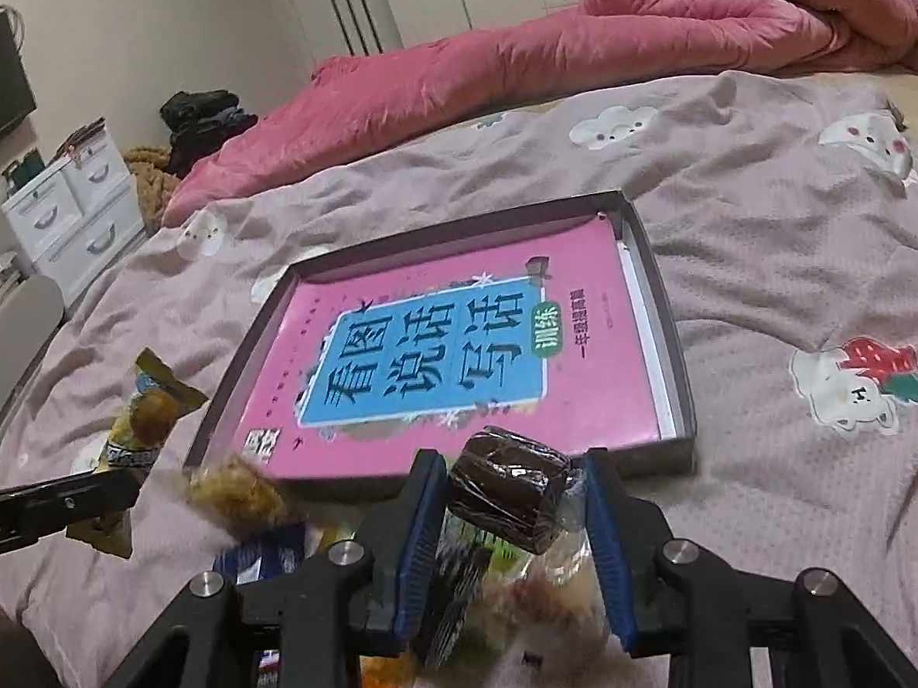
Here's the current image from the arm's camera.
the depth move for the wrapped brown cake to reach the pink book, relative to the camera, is farther
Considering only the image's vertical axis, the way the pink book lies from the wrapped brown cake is up.
